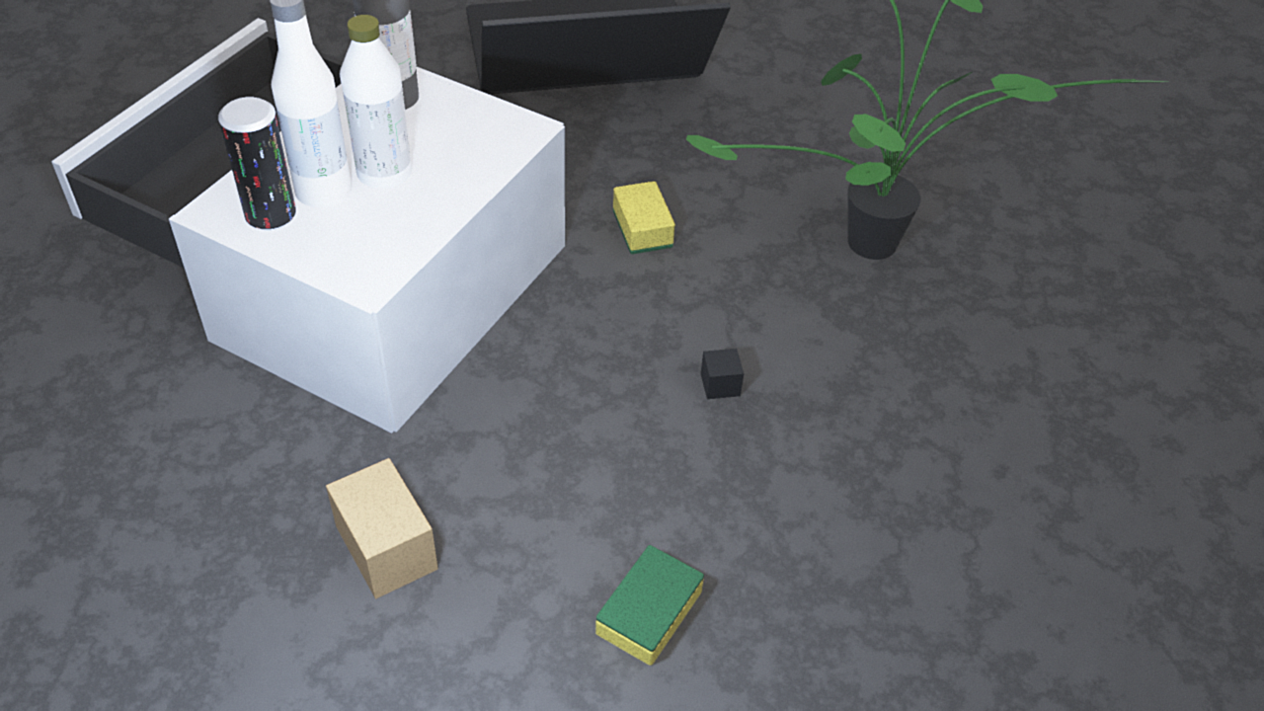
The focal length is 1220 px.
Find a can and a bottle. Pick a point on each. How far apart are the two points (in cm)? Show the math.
Can: at (258, 163), depth: about 119.5 cm
Bottle: at (308, 112), depth: about 120.0 cm
Difference in the image plane: about 7.0 cm
Depth difference = 120.0 - 119.5 = 0.5 cm
Straight-line distance = sqrt(difference in the image plane^2 + depth difference^2) = sqrt(7.0^2 + 0.5^2) = 7.0 cm
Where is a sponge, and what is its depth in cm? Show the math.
Position in the image: (643, 217)
Edge pixels: (617, 222), (668, 213)
Size in the image = sqrt((668 - 617)^2 + (222 - 213)^2) = 52 px
Physical size: about 6.5 cm
Depth = focal length * physical size / size in the image = 1220 * 6.5 / 52 = 152.5 cm
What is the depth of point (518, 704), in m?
1.12
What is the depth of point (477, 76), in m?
1.77
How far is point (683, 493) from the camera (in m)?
1.29
